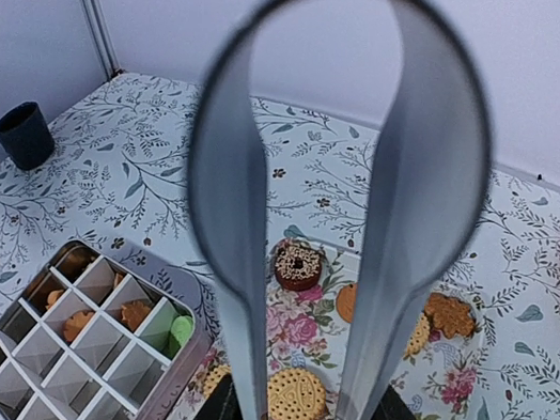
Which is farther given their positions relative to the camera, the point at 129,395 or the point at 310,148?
the point at 310,148

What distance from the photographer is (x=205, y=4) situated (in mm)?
523

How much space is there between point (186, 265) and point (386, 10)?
15.08 inches

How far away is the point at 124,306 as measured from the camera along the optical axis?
0.970 ft

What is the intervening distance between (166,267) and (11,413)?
22.0 centimetres

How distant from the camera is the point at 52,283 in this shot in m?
0.32

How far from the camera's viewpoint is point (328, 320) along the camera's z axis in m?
0.31

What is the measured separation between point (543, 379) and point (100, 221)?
20.07 inches

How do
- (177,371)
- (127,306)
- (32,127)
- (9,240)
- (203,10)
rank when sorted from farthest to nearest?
(203,10)
(32,127)
(9,240)
(127,306)
(177,371)

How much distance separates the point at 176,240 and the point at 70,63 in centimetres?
56.9

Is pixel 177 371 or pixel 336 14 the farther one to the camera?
pixel 336 14

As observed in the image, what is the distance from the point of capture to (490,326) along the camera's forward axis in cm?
28.6

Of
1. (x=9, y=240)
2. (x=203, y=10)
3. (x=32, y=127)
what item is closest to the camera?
(x=9, y=240)

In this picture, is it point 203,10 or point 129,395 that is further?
point 203,10

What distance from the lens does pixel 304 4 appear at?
1.466ft

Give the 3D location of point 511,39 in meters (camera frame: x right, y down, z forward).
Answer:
(0.267, -0.198, 0.330)

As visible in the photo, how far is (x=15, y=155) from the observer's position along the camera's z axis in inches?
19.30

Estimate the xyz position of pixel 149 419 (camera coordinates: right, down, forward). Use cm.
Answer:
(-9.8, 15.5, 22.8)

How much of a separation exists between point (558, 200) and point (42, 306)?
0.61 metres

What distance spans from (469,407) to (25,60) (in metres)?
0.88

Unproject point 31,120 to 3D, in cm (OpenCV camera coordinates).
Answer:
(-39.6, -13.8, 47.5)

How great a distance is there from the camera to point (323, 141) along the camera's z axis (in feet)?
1.59

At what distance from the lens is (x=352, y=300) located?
0.31 m
